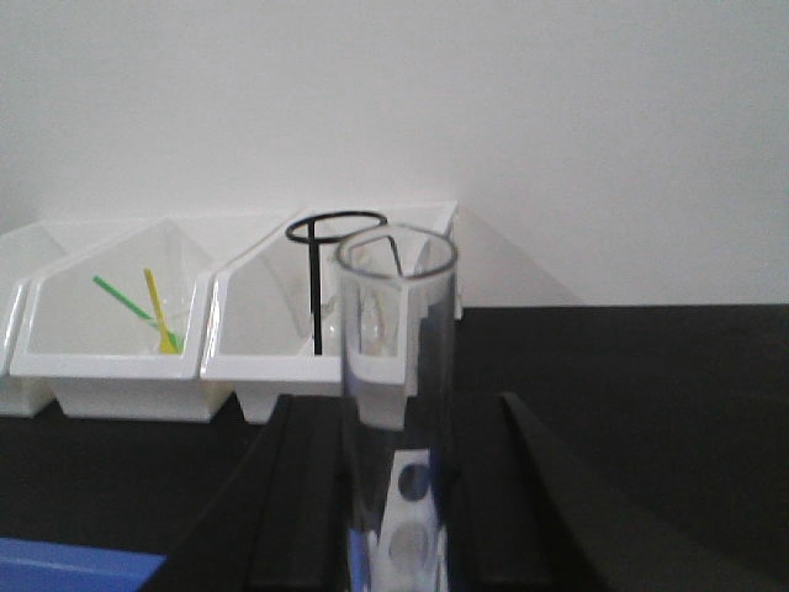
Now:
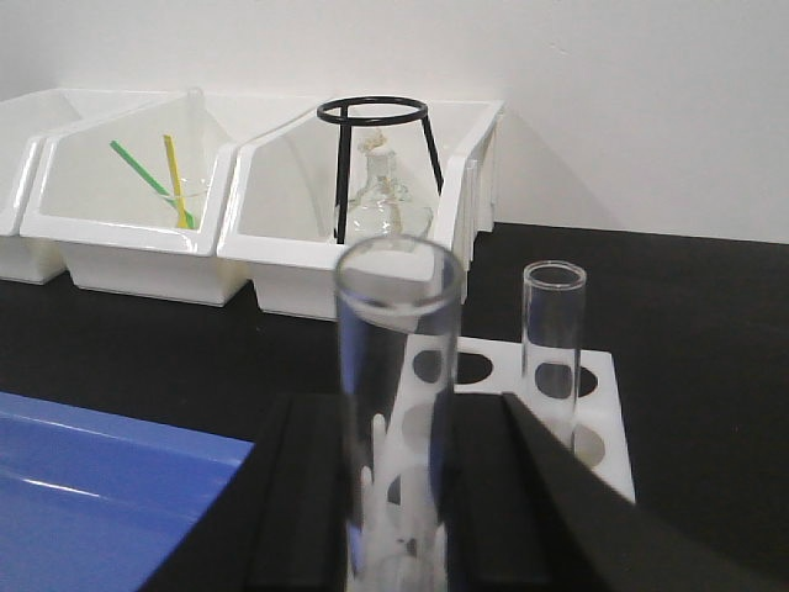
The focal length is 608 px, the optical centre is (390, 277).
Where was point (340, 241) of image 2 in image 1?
[318, 349]
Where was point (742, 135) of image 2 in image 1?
[677, 212]
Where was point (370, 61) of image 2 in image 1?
[332, 175]
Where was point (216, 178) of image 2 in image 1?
[196, 303]
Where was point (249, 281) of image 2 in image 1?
[233, 394]
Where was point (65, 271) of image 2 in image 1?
[55, 402]
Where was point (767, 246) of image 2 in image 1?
[717, 309]
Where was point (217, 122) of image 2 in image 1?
[194, 242]
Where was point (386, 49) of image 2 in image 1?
[346, 164]
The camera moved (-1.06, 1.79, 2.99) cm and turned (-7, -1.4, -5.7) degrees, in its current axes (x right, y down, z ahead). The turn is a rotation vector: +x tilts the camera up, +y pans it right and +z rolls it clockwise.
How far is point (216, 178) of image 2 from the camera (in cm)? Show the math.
In image 1: (196, 303)
Lens distortion: small
Corrected for the turn = (196, 303) rotated by (7, 1.4, 5.7) degrees = (214, 210)
Shift in y = 210 - 178 = 32 px
Pixels from centre = 210 - 277 = -67 px
Depth = (focal length × move down - pixels from centre × move ahead) / shift = (608 × 1.79 - (-67) × 2.99) / 32 = (1088.32 - (-200.33)) / 32 = 1288.65 / 32 = 40.3 cm
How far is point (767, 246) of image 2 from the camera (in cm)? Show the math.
In image 1: (717, 309)
Lens distortion: small
Corrected for the turn = (717, 309) rotated by (7, 1.4, 5.7) degrees = (734, 268)
Shift in x = 734 - 767 = -33 px
Pixels from centre = 734 - 390 = 344 px
Depth = (focal length × move right - pixels from centre × move ahead) / shift = (608 × (-1.06) - 344 × 2.99) / (-33) = (-644.48 - 1028.56) / (-33) = -1673.04 / (-33) = 50.7 cm
